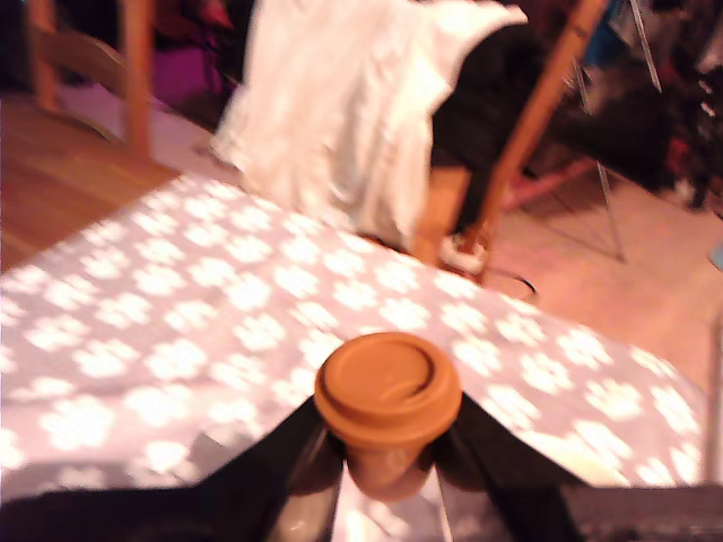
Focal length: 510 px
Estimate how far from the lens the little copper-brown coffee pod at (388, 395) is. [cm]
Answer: 10.3
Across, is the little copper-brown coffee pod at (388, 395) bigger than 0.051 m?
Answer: no
